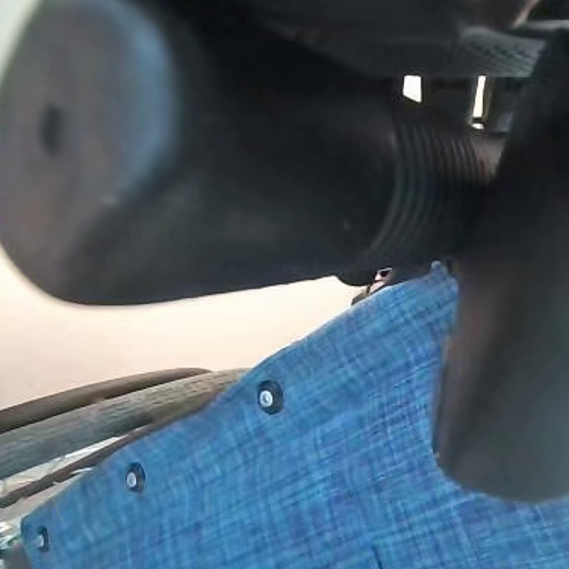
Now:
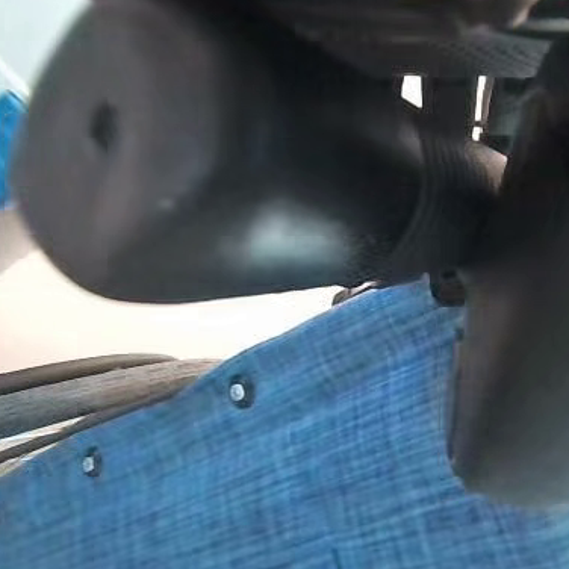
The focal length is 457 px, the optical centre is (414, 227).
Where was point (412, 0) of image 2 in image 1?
on the gripper
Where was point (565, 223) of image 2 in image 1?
on the gripper
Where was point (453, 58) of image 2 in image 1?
on the gripper
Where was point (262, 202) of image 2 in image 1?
on the gripper
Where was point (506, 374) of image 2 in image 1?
on the gripper
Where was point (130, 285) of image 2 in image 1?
on the gripper
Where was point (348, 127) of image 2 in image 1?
on the gripper
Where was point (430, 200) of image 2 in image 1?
on the gripper
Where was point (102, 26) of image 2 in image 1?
on the gripper
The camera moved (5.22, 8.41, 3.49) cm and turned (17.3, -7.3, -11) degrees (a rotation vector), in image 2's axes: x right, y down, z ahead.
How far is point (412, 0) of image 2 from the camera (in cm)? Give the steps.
In image 1: it moves with the camera, so can't triangulate
Depth ≈ 5.2 cm
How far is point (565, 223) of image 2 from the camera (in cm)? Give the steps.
In image 1: it moves with the camera, so can't triangulate
Depth ≈ 6.2 cm
